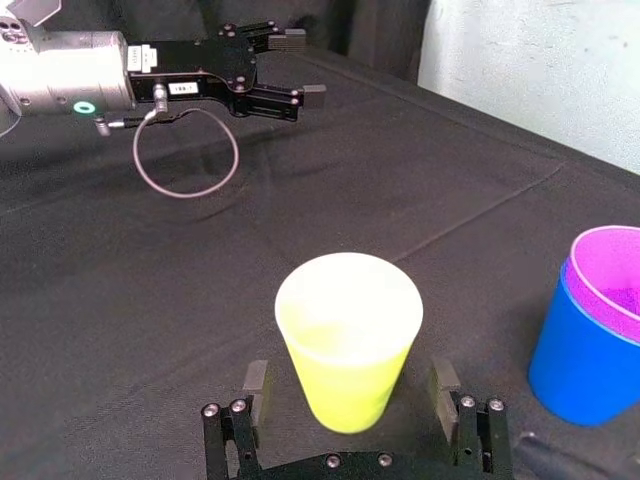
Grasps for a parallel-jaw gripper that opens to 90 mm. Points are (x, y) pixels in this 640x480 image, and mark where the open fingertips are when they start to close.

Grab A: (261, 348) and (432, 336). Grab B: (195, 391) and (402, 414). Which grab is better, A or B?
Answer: A

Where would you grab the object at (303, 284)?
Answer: [[260, 340], [436, 345]]

